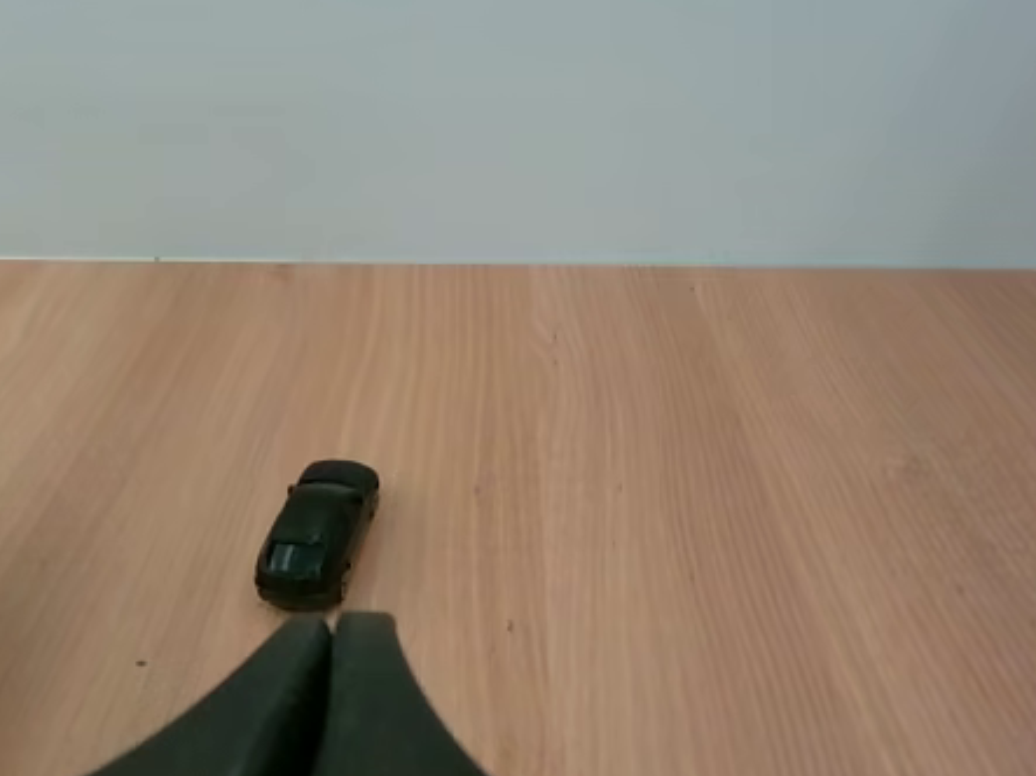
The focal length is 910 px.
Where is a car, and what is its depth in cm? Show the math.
Position in the image: (314, 531)
Endpoints: (276, 520), (359, 551)
Span in pixels = √((359 − 276)² + (551 − 520)²) = 89 px
True span ≈ 2.9 cm
Distance from the camera = focal length × true span ÷ span in pixels = 910 × 2.9 ÷ 89 = 29.7 cm
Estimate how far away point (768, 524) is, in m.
0.317
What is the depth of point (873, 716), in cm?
25.3
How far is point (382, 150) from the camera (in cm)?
45.2
